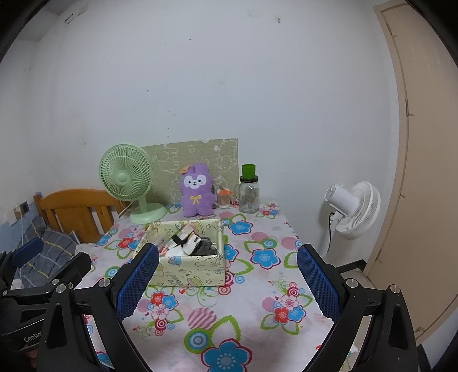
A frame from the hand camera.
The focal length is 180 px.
Operator: If the image is cropped to the columns between its right edge and the purple plush's center, is the white fan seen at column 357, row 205's center inside the crop?
a. no
b. yes
Robot: b.
Operator: If this photo were flipped horizontally, which side of the white fan would the purple plush appear on, right or left?
a. right
b. left
Robot: a.
